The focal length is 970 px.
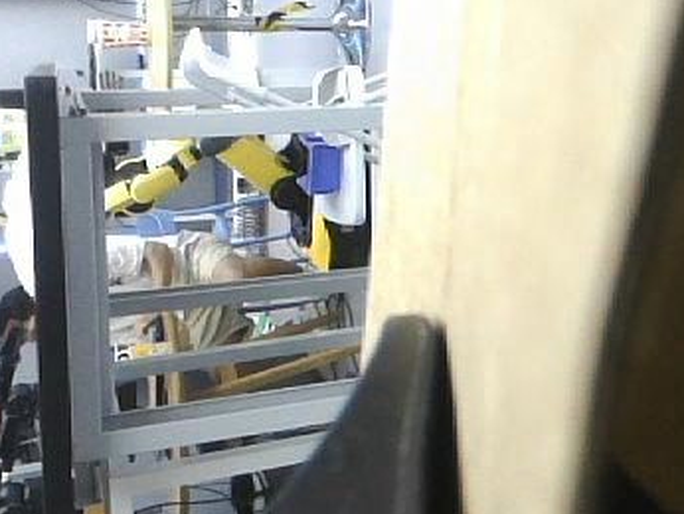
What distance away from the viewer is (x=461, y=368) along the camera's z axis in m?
0.10

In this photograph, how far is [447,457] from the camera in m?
0.10

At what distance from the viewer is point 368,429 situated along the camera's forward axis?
9.2 centimetres

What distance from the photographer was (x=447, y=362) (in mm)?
104

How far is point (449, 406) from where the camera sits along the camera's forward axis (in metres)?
0.10

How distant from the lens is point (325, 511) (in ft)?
0.26

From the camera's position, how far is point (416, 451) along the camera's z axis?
0.289 feet
